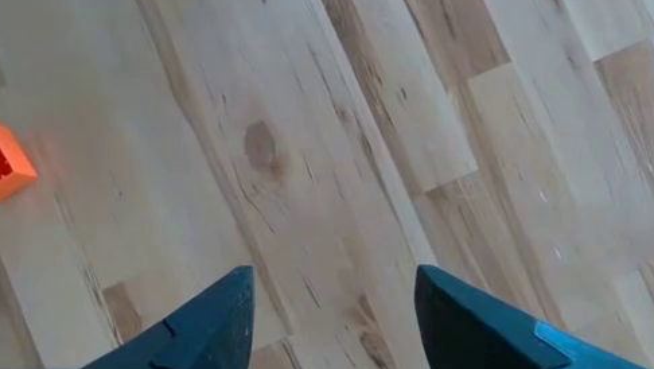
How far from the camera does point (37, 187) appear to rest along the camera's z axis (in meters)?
0.233

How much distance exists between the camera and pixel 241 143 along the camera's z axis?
0.808 feet

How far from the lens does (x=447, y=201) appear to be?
0.832 ft

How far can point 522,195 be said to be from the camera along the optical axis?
25.8cm

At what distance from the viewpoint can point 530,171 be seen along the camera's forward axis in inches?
10.24

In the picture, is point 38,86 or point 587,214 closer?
point 38,86

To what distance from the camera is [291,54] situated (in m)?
0.255

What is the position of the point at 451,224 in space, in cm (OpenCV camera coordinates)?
(7.0, 2.3, 25.2)

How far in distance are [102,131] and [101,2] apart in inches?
2.98

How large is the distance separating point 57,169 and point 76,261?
0.053 metres

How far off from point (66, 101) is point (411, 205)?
20.3 centimetres

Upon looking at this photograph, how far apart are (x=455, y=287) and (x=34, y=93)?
253 millimetres

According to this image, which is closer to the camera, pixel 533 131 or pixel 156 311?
pixel 156 311

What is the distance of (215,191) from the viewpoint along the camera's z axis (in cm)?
24.2

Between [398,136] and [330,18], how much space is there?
8.0 cm

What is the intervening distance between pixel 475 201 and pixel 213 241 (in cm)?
15.0

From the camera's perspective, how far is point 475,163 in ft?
0.845

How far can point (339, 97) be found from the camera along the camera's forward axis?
25.5 cm

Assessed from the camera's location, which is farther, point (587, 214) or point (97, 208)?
point (587, 214)

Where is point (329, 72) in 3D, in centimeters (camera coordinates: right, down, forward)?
(0.1, -6.4, 25.6)

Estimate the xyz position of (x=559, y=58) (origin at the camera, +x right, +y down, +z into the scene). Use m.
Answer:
(0.136, -0.074, 0.270)
